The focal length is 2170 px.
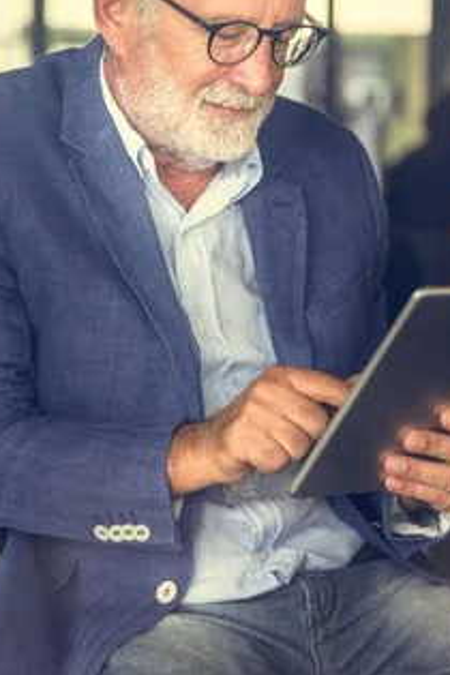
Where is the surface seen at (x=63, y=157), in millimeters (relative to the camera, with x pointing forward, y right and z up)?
(2396, -179, 199)

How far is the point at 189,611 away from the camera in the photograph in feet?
7.60

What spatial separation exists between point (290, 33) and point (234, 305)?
1.07 feet

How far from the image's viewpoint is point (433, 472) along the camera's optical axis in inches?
87.6

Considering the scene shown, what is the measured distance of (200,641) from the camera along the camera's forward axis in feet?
7.44

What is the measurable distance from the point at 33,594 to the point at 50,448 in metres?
0.17

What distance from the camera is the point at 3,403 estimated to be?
88.9 inches

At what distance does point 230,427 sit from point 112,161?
400 mm

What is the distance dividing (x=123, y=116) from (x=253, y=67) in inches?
6.4

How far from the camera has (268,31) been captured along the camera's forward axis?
2.36 metres

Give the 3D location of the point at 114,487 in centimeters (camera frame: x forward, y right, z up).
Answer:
(222, -11, -15)

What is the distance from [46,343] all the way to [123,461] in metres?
0.20

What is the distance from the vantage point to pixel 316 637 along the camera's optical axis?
2356 mm

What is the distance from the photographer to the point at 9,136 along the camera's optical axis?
7.79 ft

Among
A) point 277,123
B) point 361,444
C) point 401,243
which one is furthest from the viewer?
point 401,243

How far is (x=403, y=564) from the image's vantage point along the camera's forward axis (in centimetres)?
248

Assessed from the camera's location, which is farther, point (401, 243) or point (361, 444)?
point (401, 243)

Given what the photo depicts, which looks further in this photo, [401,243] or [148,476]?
[401,243]

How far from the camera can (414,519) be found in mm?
2488

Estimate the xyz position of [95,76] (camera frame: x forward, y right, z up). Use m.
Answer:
(2.45, -0.15, 0.30)

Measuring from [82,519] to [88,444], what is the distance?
0.08 metres

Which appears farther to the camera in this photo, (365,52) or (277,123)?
(365,52)

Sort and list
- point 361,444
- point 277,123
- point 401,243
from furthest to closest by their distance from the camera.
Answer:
point 401,243, point 277,123, point 361,444
